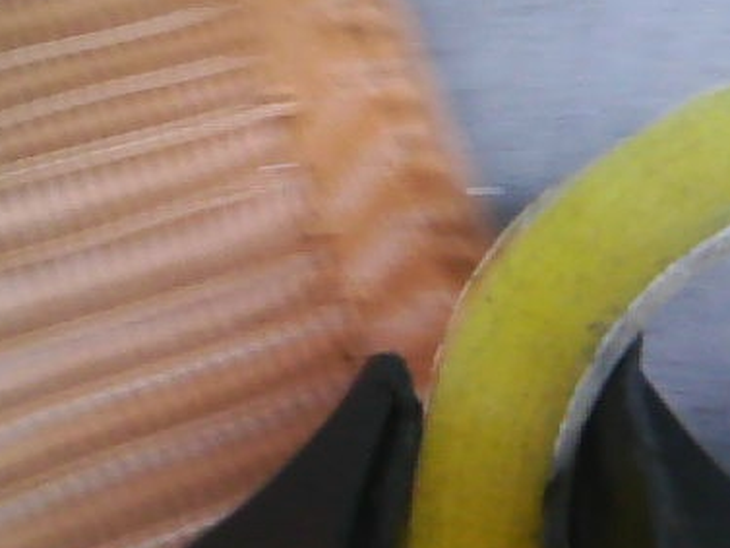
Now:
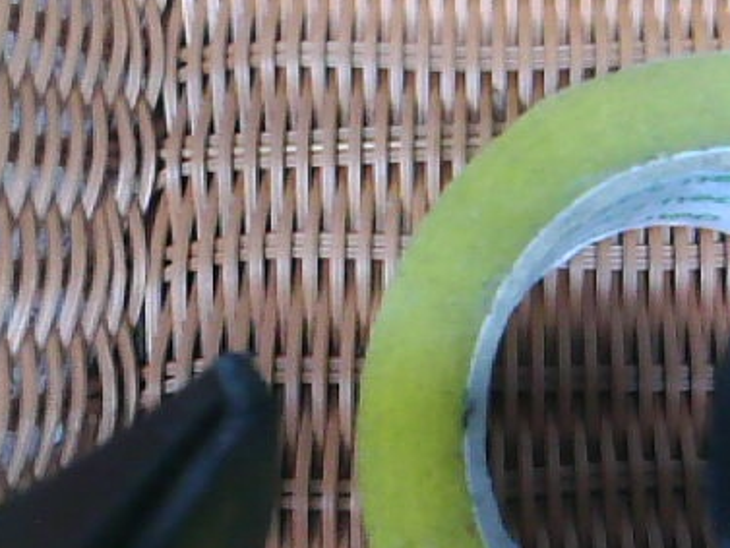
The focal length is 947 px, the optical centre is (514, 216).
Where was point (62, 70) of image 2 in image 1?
out of view
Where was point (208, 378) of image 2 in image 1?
on the gripper
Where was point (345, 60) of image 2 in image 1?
out of view
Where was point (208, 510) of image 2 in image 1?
on the gripper
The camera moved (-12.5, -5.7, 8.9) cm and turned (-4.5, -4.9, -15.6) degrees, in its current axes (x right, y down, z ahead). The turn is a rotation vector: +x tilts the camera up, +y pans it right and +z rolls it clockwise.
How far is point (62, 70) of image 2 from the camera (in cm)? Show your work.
Match in image 1: out of view, so can't triangulate
Estimated depth ≈ 17.4 cm
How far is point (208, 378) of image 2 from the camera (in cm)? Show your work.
Match in image 1: it moves with the camera, so can't triangulate
Estimated depth ≈ 10.0 cm
